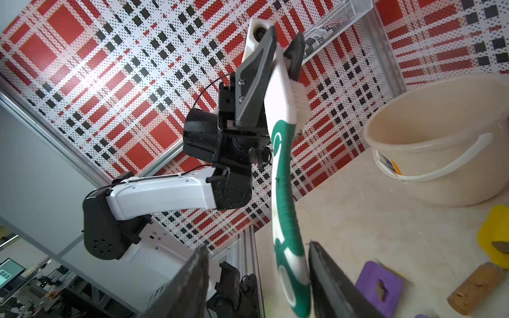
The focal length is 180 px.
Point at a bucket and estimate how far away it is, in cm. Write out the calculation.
Location: (440, 187)
Opposite edges: (436, 82), (436, 204)
Span in the image = 204 - 82 = 122 px
True span: about 24.2 cm
Distance from the camera = focal length * true span / span in the image = 180 * 24.2 / 122 = 35.7 cm
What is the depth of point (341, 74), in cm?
62.1
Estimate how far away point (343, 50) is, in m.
0.597
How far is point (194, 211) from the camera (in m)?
0.701
